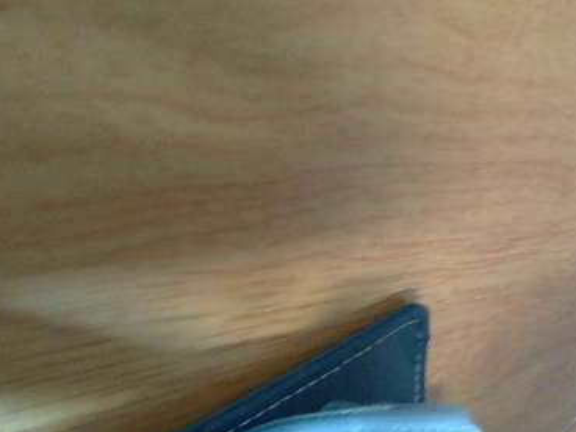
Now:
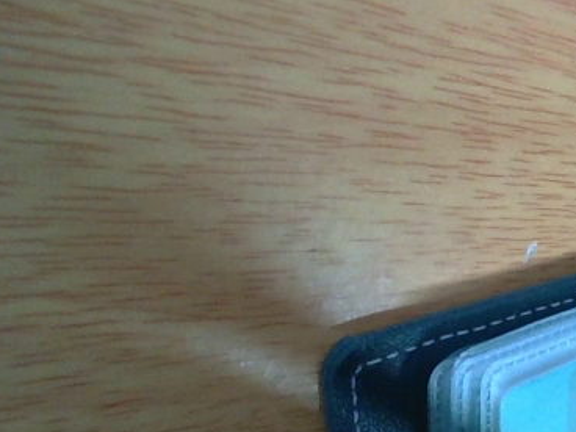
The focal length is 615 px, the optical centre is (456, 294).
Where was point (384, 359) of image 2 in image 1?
moved
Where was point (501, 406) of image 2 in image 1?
out of view
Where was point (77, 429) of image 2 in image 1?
out of view
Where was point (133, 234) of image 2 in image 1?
out of view
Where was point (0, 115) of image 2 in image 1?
out of view
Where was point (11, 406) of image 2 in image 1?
out of view
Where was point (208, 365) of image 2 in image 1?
out of view
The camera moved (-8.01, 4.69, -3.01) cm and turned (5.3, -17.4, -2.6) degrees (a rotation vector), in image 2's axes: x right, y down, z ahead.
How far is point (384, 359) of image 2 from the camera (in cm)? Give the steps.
Same point in image 1: it moved, so can't triangulate
Depth by eye ≈ 8.4 cm
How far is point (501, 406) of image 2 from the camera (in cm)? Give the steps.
Same point in image 1: out of view, so can't triangulate
Depth by eye ≈ 9.0 cm
